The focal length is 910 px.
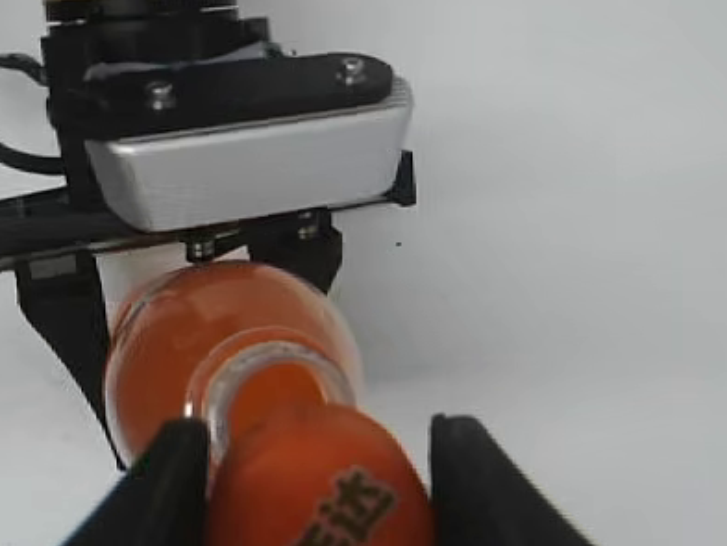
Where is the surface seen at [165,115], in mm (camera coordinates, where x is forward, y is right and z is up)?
(194, -42, 34)

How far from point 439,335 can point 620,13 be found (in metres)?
0.18

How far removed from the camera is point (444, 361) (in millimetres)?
410

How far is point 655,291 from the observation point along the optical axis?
1.435 ft

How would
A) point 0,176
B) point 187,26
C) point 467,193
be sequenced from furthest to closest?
1. point 467,193
2. point 0,176
3. point 187,26

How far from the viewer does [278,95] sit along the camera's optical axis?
20.3cm

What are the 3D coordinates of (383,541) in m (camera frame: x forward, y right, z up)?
(0.107, 0.002, -0.032)

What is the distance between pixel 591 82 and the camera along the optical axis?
0.43 m

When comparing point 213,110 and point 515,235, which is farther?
point 515,235

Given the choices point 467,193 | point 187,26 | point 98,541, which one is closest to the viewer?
point 98,541

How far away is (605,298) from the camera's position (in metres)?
0.43

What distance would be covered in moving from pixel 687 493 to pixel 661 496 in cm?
1.4

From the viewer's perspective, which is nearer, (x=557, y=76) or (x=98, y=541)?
(x=98, y=541)

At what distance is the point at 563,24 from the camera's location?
0.43 meters

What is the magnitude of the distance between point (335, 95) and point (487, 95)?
229mm

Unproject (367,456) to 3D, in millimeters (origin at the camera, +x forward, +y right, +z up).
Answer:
(108, 0, -22)

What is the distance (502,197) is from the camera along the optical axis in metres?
0.42

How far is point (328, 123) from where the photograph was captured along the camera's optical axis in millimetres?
203

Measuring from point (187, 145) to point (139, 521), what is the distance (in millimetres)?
117

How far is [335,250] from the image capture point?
29.0 centimetres

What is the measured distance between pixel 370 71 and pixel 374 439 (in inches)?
4.79

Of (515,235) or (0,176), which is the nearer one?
(0,176)

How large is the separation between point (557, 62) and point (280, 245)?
20.7cm
